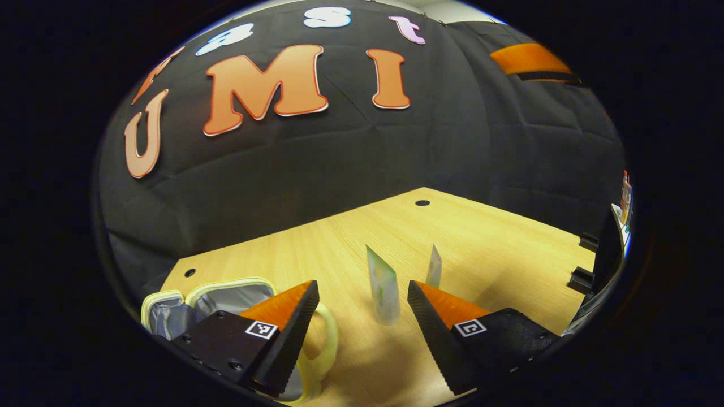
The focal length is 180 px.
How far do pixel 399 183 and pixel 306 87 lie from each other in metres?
0.532

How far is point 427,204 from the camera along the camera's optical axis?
1.985 feet

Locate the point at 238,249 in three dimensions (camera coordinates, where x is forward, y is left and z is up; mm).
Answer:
(473, 403, -165)

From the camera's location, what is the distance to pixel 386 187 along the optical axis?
0.687 meters

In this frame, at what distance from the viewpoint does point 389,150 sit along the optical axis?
0.617m

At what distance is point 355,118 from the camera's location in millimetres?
513

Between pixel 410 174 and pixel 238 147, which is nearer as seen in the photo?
pixel 238 147

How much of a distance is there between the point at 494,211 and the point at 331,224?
54.5 centimetres

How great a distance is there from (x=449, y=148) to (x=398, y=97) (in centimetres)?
35.0

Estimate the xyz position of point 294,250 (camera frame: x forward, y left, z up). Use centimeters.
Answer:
(45.3, 18.4, -13.9)

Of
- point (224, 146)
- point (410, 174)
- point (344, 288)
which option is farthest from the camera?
point (410, 174)

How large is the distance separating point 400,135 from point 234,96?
1.906 ft

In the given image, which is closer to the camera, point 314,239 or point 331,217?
point 314,239

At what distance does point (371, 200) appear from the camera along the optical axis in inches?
27.03

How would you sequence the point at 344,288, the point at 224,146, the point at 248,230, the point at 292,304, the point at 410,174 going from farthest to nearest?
the point at 410,174 > the point at 248,230 > the point at 224,146 > the point at 344,288 > the point at 292,304

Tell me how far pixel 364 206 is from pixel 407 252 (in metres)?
0.332

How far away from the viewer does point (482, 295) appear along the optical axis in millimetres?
214

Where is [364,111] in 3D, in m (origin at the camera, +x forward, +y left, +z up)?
(0.505, -0.009, 0.343)

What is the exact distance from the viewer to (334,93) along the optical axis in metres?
0.442

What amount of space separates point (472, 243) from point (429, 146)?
1.684 feet

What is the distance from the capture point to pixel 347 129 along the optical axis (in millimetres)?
520

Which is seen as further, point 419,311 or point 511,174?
point 511,174

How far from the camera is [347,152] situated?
55.5 cm
